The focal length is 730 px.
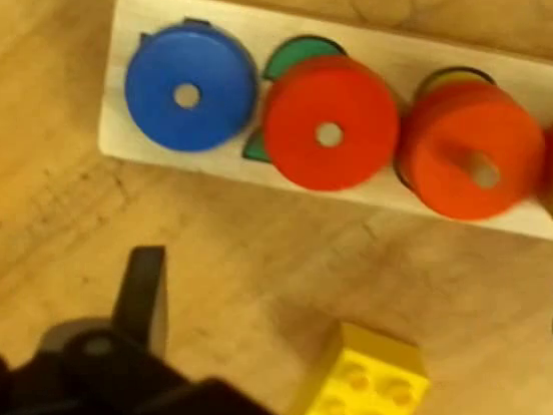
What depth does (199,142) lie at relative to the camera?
0.688ft

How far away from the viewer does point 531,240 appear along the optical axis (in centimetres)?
25.6

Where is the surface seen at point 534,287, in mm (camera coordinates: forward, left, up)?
(264, -89, -27)

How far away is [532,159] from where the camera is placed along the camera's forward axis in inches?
7.98

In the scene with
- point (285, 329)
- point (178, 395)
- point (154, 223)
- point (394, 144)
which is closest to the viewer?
point (178, 395)

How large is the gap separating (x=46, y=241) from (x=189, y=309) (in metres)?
0.057

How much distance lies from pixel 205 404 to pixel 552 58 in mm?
178

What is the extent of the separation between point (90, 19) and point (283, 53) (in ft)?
0.199

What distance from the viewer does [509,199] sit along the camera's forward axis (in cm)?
20.7

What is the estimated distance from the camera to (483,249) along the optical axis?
25.7 centimetres

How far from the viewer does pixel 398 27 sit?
0.735 ft

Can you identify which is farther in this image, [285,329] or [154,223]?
[285,329]

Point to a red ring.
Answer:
(332,122)

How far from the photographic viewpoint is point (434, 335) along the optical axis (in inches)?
10.72

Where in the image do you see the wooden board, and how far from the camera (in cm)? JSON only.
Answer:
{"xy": [535, 85], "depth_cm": 22.1}

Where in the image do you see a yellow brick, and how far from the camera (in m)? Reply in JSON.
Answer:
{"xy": [369, 395], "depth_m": 0.259}

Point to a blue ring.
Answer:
(191, 88)

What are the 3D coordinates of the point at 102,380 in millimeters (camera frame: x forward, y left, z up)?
(107, 25, -25)

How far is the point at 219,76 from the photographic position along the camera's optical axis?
202 millimetres

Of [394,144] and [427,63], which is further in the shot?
[427,63]

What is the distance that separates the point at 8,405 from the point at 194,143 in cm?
11.4
